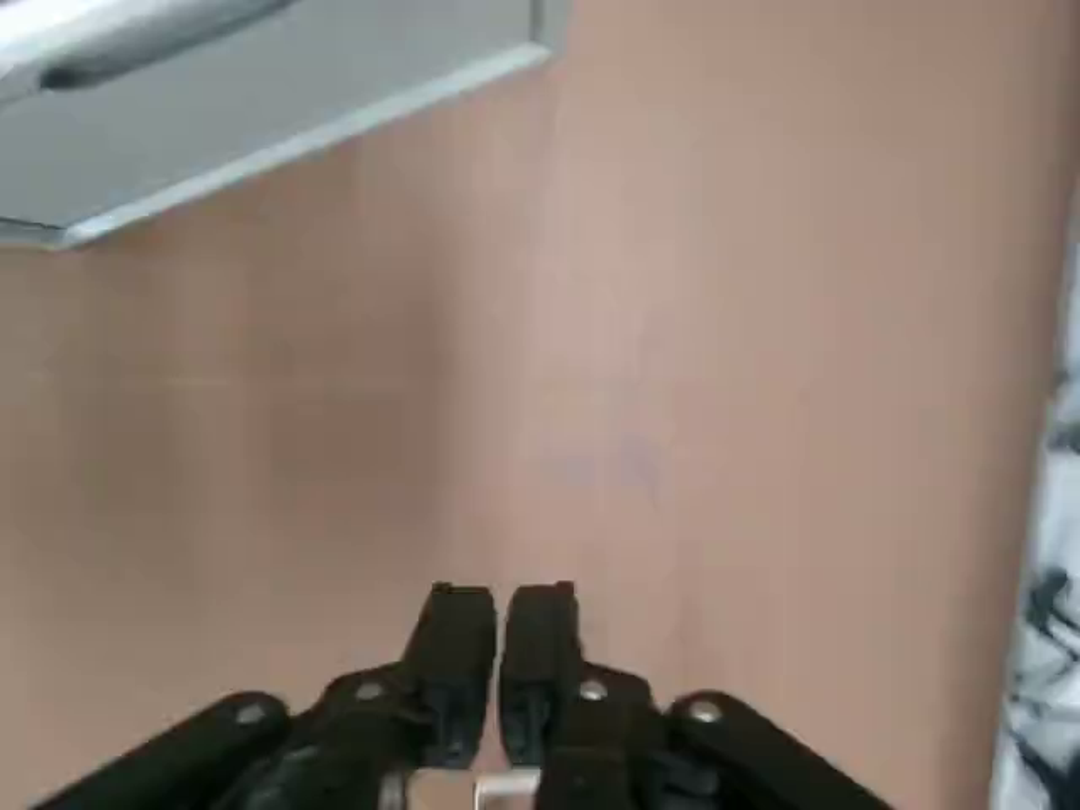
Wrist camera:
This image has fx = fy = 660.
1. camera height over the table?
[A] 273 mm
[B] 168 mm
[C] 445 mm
[C] 445 mm
